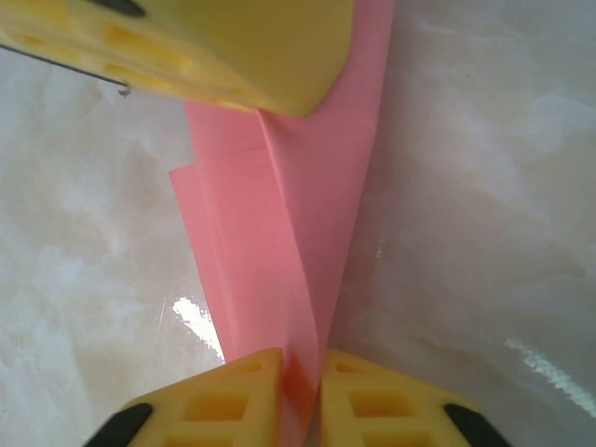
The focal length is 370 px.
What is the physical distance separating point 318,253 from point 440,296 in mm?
33

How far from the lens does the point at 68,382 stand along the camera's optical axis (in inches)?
4.95

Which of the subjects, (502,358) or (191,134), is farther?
(191,134)

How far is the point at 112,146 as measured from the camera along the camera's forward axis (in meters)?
0.13

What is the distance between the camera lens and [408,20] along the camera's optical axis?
98 millimetres

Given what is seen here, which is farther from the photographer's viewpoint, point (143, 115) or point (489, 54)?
point (143, 115)

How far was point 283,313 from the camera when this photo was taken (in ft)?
0.31

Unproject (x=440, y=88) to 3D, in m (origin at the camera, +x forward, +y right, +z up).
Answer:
(0.094, 0.037, 0.036)

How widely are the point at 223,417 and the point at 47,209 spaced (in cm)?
11.1

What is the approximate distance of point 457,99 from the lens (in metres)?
0.09

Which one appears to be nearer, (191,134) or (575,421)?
(575,421)

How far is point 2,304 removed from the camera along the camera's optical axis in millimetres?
139

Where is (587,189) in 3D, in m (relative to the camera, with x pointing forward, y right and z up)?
(0.082, 0.065, 0.009)

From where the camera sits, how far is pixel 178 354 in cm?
11.3

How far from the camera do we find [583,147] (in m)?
0.08

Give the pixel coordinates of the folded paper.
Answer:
(298,234)

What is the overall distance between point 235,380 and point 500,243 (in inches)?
2.67
